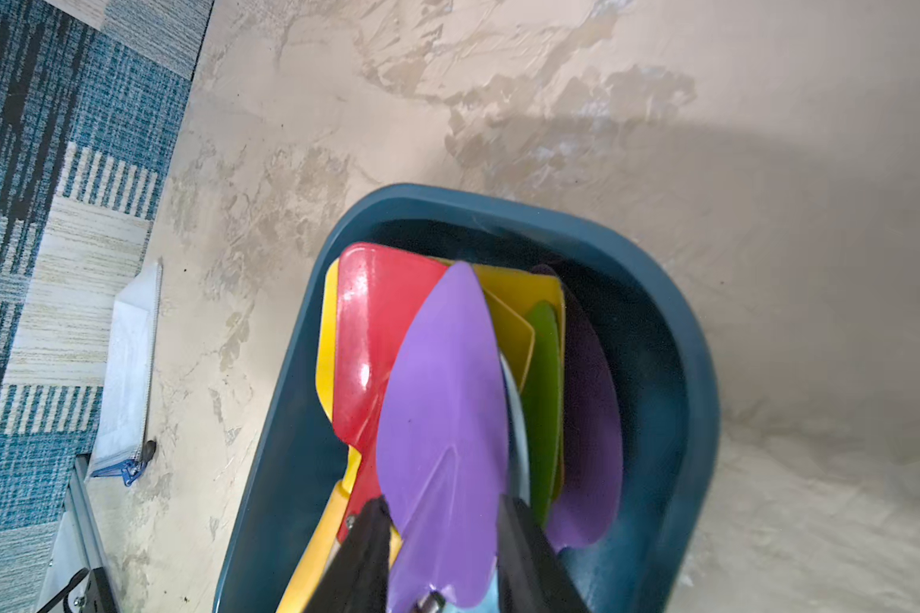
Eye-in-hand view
Where is the purple shovel at (x=437, y=565) relative to my fingertips, in my own frame (centimeters)?
left by 0.1; down by 4.0; forward by 1.5
